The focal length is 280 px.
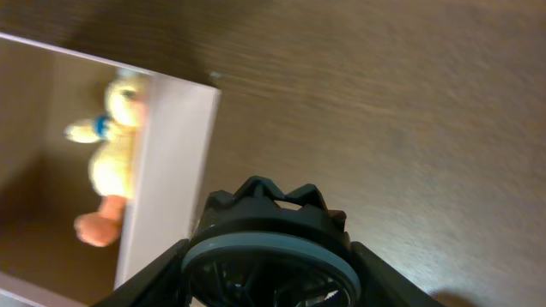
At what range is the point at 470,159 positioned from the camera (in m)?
0.233

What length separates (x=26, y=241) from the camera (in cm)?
26.9

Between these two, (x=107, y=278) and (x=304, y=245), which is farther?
(x=107, y=278)

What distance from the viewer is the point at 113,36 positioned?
27.3 centimetres

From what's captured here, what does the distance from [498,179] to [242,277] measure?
0.820ft

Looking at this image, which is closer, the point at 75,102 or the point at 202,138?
the point at 202,138

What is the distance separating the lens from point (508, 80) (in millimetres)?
221

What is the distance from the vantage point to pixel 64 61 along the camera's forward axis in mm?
285

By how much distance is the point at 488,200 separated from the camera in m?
0.235

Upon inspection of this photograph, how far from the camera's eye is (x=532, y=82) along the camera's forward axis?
21.9cm

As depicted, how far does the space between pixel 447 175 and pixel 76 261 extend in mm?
351

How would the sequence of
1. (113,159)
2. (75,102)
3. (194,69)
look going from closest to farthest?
1. (113,159)
2. (194,69)
3. (75,102)

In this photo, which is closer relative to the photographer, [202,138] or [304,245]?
[304,245]

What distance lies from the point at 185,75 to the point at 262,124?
8.8 centimetres

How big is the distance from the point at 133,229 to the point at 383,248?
210 millimetres

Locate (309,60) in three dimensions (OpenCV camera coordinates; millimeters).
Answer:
(32, -82, 245)

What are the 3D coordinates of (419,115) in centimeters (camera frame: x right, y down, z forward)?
(12.4, -3.2, 23.6)

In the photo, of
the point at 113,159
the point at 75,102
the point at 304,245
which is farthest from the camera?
the point at 75,102

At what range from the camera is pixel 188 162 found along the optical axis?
250mm

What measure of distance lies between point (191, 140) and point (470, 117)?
236mm

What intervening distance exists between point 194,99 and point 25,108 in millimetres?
187

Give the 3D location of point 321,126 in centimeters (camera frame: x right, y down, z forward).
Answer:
(4.4, -2.4, 25.1)

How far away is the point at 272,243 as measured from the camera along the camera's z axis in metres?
0.073
